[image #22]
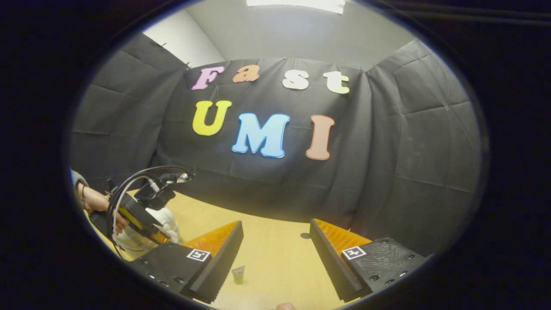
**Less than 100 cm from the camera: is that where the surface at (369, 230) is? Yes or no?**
yes

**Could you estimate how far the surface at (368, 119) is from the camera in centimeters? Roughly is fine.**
71 cm

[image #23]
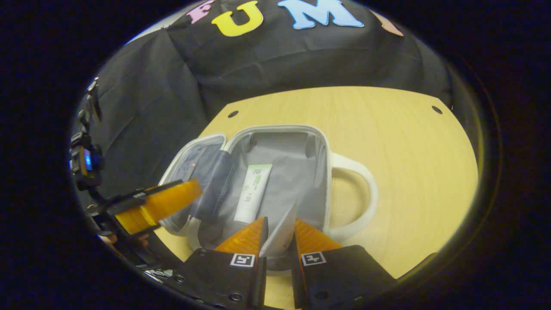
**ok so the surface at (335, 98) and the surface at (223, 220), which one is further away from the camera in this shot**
the surface at (335, 98)

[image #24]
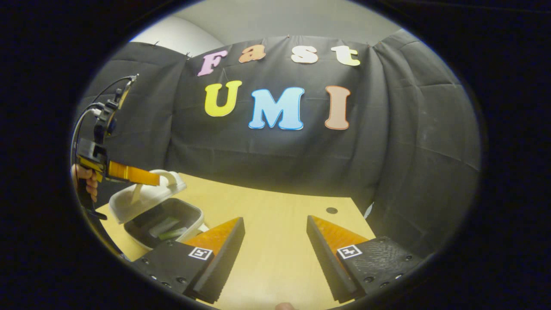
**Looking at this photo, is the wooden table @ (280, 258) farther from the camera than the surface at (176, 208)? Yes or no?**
no

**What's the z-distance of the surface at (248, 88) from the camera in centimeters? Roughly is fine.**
76 cm

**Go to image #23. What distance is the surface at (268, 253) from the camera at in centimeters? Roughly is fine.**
8 cm

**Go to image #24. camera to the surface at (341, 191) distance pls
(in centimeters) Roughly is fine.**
76 cm

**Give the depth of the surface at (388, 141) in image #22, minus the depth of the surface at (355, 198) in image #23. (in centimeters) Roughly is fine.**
36 cm

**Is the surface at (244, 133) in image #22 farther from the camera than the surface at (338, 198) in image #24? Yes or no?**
yes

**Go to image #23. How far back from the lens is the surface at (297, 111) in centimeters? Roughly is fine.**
39 cm

